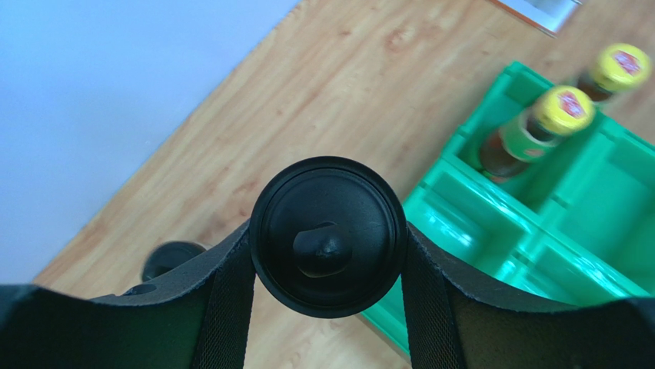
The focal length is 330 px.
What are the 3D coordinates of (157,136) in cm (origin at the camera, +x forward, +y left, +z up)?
(44.0, 23.4, 6.8)

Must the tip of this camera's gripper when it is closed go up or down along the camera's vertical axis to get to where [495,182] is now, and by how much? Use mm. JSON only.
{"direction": "up", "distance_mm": 24}

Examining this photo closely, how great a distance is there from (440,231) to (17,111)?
44.0 cm

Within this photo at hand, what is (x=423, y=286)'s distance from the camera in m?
0.11

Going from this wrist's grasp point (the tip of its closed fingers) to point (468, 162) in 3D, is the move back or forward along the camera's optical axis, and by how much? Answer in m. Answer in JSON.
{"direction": "forward", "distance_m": 0.201}

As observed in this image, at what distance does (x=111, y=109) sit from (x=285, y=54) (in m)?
0.23

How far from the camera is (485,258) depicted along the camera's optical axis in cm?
36.7

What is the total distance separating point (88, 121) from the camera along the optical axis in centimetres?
34.4

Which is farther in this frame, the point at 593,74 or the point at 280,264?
the point at 593,74

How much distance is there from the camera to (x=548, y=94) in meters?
0.23

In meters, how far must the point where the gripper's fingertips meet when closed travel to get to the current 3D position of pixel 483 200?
0.24

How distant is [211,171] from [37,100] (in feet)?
0.62

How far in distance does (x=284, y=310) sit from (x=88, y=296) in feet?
0.83

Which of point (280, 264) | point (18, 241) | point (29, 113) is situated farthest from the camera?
point (18, 241)

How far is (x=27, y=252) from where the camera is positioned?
0.39 m

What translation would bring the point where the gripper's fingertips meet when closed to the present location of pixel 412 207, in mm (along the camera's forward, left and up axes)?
(187, -81, -2)

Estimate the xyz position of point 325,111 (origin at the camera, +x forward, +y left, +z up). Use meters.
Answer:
(0.449, 0.010, 0.104)

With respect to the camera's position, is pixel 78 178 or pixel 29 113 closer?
pixel 29 113

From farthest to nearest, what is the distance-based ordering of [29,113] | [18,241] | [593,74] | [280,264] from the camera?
[18,241], [29,113], [593,74], [280,264]

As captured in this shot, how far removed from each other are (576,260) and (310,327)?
0.944ft

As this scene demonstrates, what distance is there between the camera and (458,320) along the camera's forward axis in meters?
0.08

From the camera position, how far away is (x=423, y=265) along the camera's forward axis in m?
0.11

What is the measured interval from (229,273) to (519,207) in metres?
0.31

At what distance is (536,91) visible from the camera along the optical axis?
15.76 inches

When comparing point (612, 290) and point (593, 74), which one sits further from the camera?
point (612, 290)

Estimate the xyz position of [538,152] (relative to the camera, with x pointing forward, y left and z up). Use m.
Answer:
(0.272, -0.169, 0.029)

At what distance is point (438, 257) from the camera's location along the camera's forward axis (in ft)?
0.34
